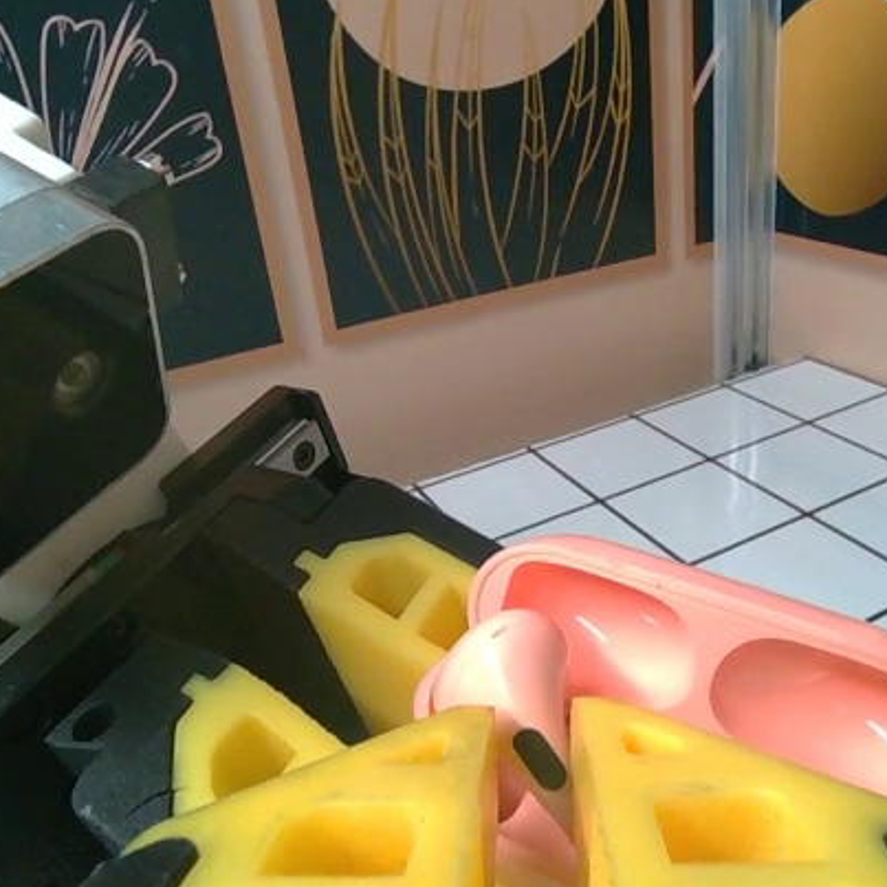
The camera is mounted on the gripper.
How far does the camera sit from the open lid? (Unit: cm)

approximately 10.0 cm

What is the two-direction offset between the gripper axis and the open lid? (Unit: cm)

2.9 cm to the right / 0.1 cm up

